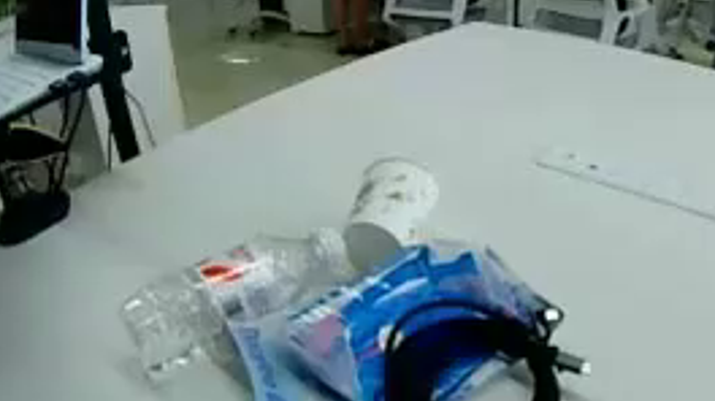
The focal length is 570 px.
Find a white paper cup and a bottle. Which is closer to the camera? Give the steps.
White paper cup: pixel (396, 196), depth ≈ 45.0 cm
Bottle: pixel (180, 315), depth ≈ 36.1 cm
Compare the depths: 36.1 < 45.0
Closer: bottle
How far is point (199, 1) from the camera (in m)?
4.638
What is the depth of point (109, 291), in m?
0.440
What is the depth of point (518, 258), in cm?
47.7
